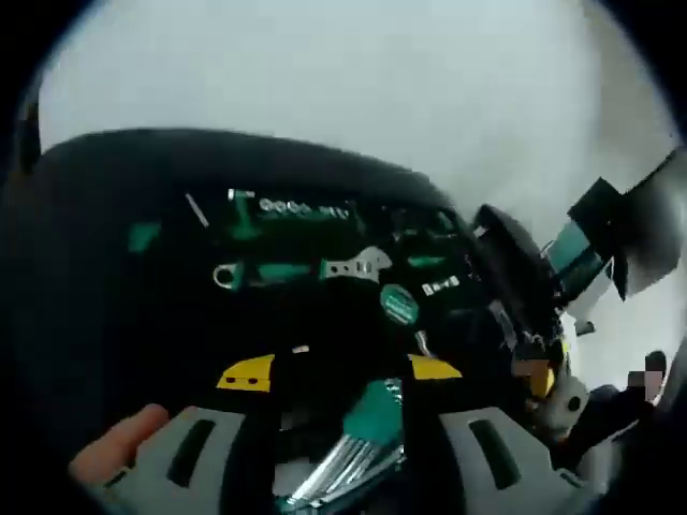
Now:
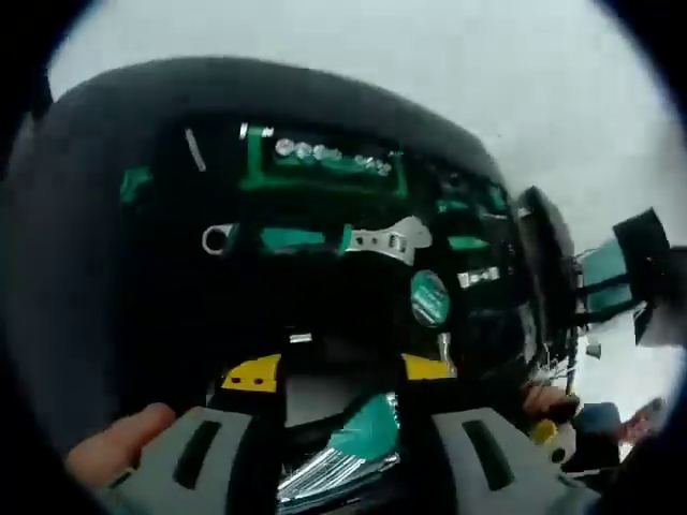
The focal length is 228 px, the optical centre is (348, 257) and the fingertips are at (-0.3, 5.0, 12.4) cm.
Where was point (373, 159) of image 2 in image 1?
[333, 208]
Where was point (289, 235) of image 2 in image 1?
[281, 269]
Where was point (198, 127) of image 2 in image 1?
[195, 192]
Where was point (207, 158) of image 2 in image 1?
[207, 216]
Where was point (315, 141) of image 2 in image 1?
[287, 198]
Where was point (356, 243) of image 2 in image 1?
[332, 271]
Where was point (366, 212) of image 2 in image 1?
[336, 247]
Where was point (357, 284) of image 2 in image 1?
[339, 299]
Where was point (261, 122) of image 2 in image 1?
[244, 187]
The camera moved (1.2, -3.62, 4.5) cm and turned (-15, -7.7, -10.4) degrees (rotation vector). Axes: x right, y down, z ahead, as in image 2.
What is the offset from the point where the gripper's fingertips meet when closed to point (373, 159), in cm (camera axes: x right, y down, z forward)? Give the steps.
Match in image 1: (333, 208)
Lens distortion: too large to triangulate
Depth by eye ≈ 23.5 cm
Right of the camera ≈ 2.8 cm
Down from the camera ≈ -10.9 cm
From the fingertips = (right, down, depth) - fingertips = (2.8, -10.9, 23.5) - (-0.3, 5.0, 12.4) = (3.1, -15.9, 11.1) cm
If I closed now, would that point be between the fingertips? no
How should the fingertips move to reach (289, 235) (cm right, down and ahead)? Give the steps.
Match in image 1: (281, 269)
Lens distortion: small
Corrected for the turn = (281, 269) rotated by (15, 7.7, 10.4) degrees = (316, 200)
Disparity in y = 200 - 235 = -35 px
Pixels from centre = 200 - 257 = -57 px
Depth = (focal length * move down - pixels from centre * move ahead) / disparity = (228 * (-3.62) - (-57) * 4.5) / (-35) = (-825.36 - (-256.5)) / (-35) = -568.86 / (-35) = 16.3 cm
Right of the camera = (x - centre x) * depth / focal length = (289 - 348) * 16.3 / 228 = -4.2 cm
Down from the camera = (y - centre y) * depth / focal length = (235 - 257) * 16.3 / 228 = -1.6 cm
From the fingertips = (right, down, depth) - fingertips = (-4.2, -1.6, 16.3) - (-0.3, 5.0, 12.4) = (-3.9, -6.6, 3.9) cm
If I closed now, would that point be between the fingertips? no
